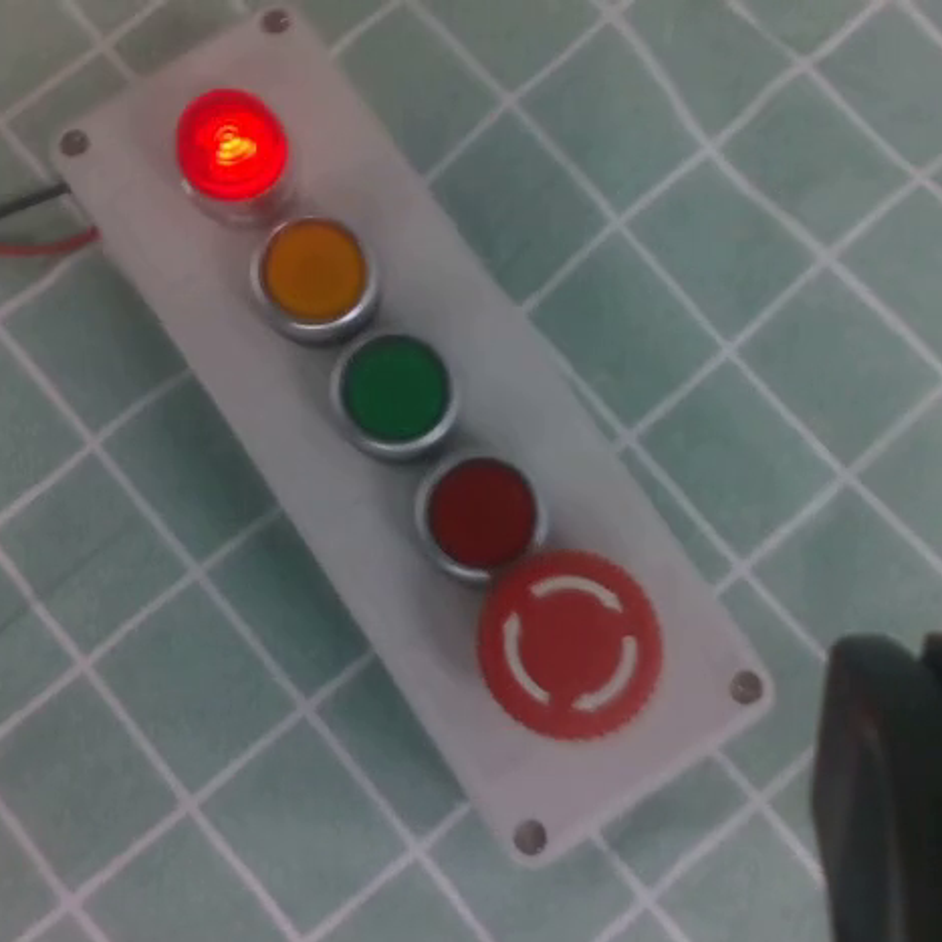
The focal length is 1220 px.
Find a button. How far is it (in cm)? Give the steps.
Pixel: (567, 636)
Endpoints: (570, 551), (570, 739)
Size in pixels = 739 - 551 = 188 px
Real size ≈ 3.9 cm
Depth = focal length · real size / size in pixels = 1220 · 3.9 / 188 = 25.3 cm
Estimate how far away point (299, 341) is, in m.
0.278
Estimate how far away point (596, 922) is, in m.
0.317
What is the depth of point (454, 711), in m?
0.269
